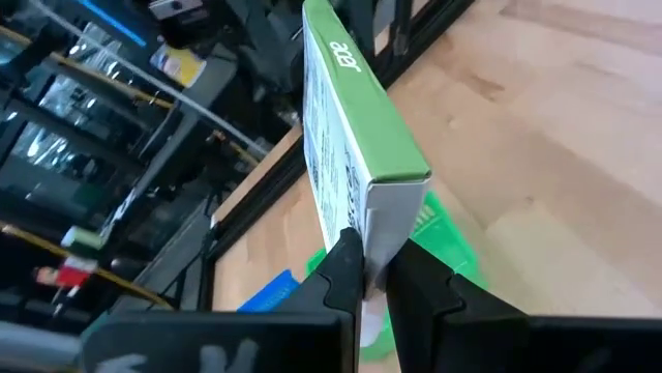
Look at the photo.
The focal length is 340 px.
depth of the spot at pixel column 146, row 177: 945 mm
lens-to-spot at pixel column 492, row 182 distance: 310 mm
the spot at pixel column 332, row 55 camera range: 109 mm
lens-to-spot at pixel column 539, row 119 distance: 310 mm
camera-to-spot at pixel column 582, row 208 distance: 245 mm
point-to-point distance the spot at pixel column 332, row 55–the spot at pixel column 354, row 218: 55 mm
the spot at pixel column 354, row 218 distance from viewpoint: 90 mm
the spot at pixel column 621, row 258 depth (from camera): 215 mm
